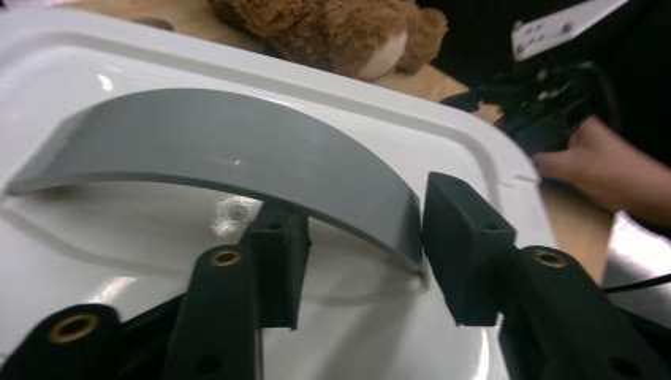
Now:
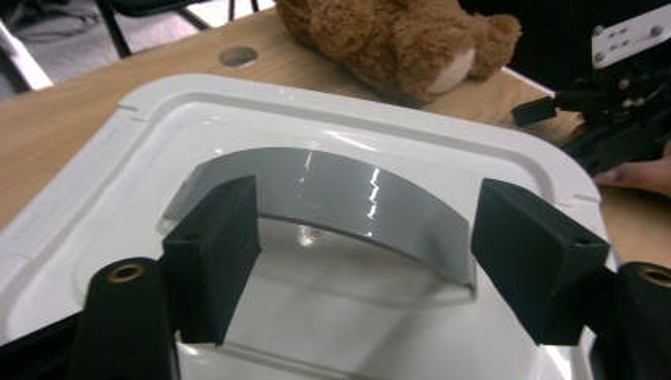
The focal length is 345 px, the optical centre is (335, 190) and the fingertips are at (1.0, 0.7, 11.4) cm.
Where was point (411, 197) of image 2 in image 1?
[361, 161]
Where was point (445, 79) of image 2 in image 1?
[378, 62]
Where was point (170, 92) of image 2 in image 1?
[30, 27]
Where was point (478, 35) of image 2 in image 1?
[411, 19]
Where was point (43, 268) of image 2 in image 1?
out of view
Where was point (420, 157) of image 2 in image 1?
[360, 130]
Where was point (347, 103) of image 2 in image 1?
[275, 65]
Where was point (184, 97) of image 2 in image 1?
[53, 37]
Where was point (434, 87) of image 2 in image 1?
[367, 70]
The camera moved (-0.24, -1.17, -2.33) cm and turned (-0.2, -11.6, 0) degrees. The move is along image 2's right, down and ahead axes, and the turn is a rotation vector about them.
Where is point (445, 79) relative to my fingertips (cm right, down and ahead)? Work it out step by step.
Same point in image 1: (378, 62)
Lens distortion: small
Without the rotation = (378, 62) rotated by (0.2, 11.6, 0) degrees = (452, 54)
Parallax in y = 54 - 79 = -25 px
Pixels from centre = 54 - 190 = -136 px
Depth = (focal length × move down - pixels from centre × move ahead) / parallax = (345 × (-1.17) - (-136) × (-2.33)) / (-25) = (-403.65 - 316.88) / (-25) = -720.53 / (-25) = 28.8 cm
Right of the camera = (x - centre x) × depth / focal length = (445 - 335) × 28.8 / 345 = 9.2 cm
Down from the camera = (y - centre y) × depth / focal length = (79 - 190) × 28.8 / 345 = -9.3 cm
Offset = (right, down, depth) - fingertips = (9.2, -9.3, 28.8) - (1.0, 0.7, 11.4) = (8.2, -10.0, 17.4) cm
Between the fingers? no
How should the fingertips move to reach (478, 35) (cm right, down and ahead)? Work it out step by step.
Same point in image 1: (411, 19)
Lens distortion: small
Without the rotation = (411, 19) rotated by (0.2, 11.6, 0) degrees = (489, 6)
Parallax in y = 6 - 35 = -29 px
Pixels from centre = 6 - 190 = -184 px
Depth = (focal length × move down - pixels from centre × move ahead) / parallax = (345 × (-1.17) - (-184) × (-2.33)) / (-29) = (-403.65 - 428.72) / (-29) = -832.37 / (-29) = 28.7 cm
Right of the camera = (x - centre x) × depth / focal length = (478 - 335) × 28.7 / 345 = 11.9 cm
Down from the camera = (y - centre y) × depth / focal length = (35 - 190) × 28.7 / 345 = -12.9 cm
Offset = (right, down, depth) - fingertips = (11.9, -12.9, 28.7) - (1.0, 0.7, 11.4) = (10.9, -13.6, 17.3) cm
Between the fingers? no
